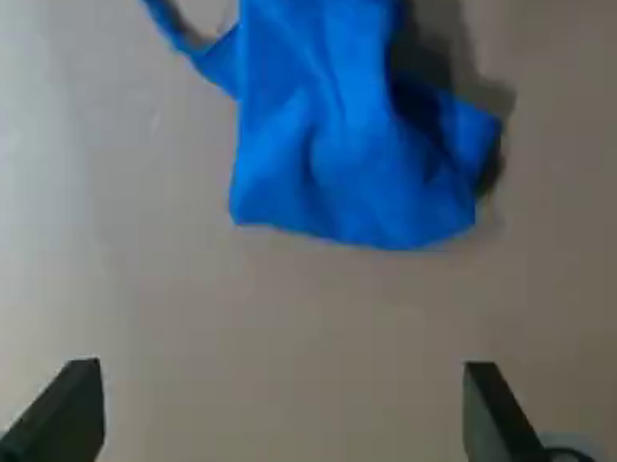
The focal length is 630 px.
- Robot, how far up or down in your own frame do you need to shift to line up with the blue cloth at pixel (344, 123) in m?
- Target offset 0.052 m up.
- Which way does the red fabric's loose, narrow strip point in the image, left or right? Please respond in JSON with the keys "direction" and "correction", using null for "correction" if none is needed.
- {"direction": "left", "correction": "The fabric is blue, not red."}
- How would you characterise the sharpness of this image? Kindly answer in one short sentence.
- The image is rather soft and blurry, with little fine detail.
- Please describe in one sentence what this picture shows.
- A crumpled piece of cloth in bright blue lies on a plain greyish-beige surface, with the two dark fingers of a gripper visible at the lower edge.
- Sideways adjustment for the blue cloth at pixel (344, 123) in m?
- 0.018 m right to line up with the blue cloth at pixel (344, 123).
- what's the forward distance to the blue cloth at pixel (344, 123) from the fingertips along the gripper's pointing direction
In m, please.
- Roughly 0.121 m ahead of the tips.
